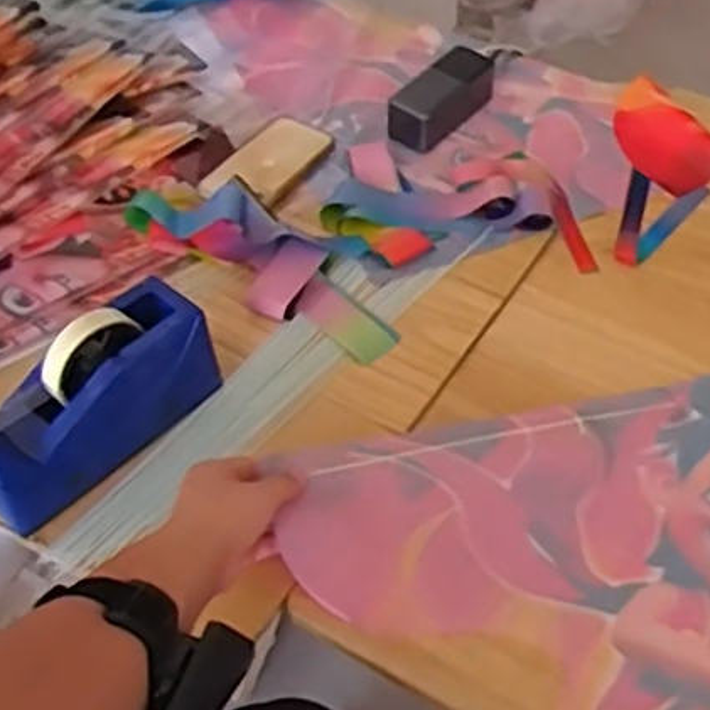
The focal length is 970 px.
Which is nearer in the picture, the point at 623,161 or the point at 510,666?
the point at 510,666

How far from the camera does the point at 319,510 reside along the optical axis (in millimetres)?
725

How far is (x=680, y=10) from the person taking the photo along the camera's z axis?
2.04 metres

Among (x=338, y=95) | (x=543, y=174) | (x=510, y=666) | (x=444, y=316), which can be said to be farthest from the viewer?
(x=338, y=95)

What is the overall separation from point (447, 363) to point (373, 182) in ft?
0.77

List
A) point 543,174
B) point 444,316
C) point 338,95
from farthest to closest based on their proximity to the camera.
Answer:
point 338,95, point 543,174, point 444,316

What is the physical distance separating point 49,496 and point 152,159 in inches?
15.41

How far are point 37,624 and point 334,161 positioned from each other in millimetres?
632

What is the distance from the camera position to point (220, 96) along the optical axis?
1.04 metres

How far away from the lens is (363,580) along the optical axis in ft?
2.35

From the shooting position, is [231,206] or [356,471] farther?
[231,206]

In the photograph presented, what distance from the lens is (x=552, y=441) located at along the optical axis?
2.557 ft

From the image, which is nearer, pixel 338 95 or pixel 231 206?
pixel 231 206

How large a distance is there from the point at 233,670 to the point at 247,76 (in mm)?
732

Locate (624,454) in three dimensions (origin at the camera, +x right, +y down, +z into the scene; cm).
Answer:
(21.9, 8.1, 77.3)

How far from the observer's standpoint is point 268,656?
1165mm

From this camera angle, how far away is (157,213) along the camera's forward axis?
942 mm

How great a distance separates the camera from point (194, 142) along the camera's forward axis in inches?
39.47

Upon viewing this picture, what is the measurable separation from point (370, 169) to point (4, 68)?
0.37 meters

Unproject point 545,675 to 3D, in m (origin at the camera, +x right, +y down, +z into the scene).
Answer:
(0.132, 0.222, 0.656)

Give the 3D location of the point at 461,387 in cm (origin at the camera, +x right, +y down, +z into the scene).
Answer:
(9.2, 2.8, 83.5)

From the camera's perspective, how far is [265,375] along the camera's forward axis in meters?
0.84

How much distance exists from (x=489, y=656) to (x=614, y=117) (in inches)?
24.45
